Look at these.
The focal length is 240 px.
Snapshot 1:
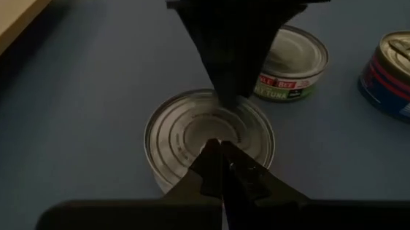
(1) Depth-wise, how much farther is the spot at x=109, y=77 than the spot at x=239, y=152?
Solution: 5.8 inches
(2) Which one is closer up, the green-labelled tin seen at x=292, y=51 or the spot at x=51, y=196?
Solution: the spot at x=51, y=196
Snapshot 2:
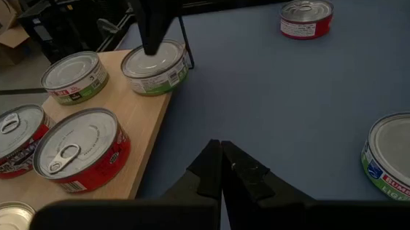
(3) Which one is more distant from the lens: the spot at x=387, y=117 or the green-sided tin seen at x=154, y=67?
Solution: the green-sided tin seen at x=154, y=67
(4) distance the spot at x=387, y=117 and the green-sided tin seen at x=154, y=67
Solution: 10.0 inches
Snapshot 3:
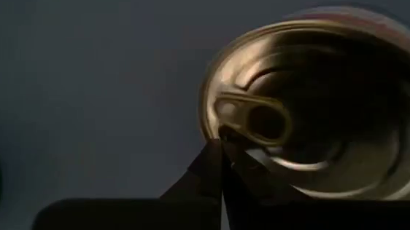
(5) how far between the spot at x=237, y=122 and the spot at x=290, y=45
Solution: 1.8 inches
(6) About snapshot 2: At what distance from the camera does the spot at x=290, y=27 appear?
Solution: 15.6 inches
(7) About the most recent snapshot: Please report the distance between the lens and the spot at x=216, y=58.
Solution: 5.4 inches
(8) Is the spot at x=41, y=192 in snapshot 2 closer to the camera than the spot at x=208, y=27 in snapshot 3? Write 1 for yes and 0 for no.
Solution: 0
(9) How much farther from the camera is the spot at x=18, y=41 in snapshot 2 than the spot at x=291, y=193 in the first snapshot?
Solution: 95.0 inches
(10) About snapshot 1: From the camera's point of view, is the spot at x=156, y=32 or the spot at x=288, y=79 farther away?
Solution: the spot at x=156, y=32
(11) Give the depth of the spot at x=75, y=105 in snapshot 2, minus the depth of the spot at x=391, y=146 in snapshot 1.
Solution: 4.9 inches
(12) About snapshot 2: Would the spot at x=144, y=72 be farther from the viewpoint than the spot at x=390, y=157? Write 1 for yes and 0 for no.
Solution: 1
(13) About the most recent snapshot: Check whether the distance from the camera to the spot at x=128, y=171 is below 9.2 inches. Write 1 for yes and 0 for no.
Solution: 1
